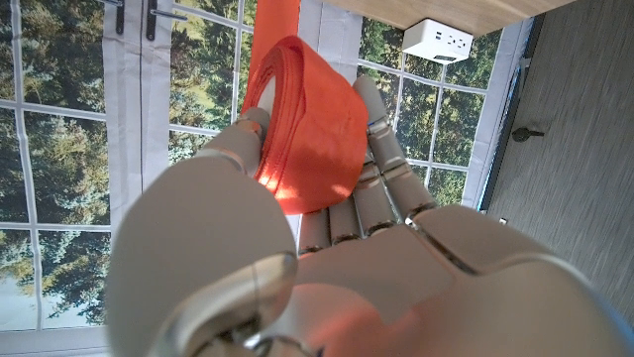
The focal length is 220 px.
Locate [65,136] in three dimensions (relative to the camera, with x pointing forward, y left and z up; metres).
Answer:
(0.391, 0.437, 0.078)

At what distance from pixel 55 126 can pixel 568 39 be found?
2201 mm

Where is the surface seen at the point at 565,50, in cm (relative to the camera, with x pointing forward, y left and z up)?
(126.8, -145.4, 70.9)

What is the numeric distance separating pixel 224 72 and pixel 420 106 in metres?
0.492

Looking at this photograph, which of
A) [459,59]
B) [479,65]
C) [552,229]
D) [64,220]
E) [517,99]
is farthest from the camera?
[517,99]

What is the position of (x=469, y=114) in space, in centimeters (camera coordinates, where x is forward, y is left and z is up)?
(62.7, -44.6, 18.2)

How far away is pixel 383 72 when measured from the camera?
55.0cm

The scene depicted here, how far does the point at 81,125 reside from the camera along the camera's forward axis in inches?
15.50

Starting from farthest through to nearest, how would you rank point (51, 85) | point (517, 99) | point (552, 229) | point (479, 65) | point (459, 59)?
point (517, 99), point (552, 229), point (479, 65), point (459, 59), point (51, 85)

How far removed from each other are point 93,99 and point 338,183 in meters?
0.508

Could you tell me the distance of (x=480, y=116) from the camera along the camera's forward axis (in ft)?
2.074

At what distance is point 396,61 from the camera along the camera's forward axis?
1.827 feet

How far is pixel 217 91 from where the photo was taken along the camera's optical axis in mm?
444

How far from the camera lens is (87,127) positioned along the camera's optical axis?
15.62 inches

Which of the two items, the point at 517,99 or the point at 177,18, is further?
the point at 517,99

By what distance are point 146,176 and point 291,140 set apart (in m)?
0.468

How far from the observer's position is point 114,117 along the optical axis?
0.404 m

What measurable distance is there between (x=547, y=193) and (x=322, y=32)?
1642 millimetres

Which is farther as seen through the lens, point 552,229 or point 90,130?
point 552,229

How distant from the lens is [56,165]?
397 mm

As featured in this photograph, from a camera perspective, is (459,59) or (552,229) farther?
(552,229)

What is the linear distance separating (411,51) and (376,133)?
53.2 cm

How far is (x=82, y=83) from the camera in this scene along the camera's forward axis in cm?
38.3
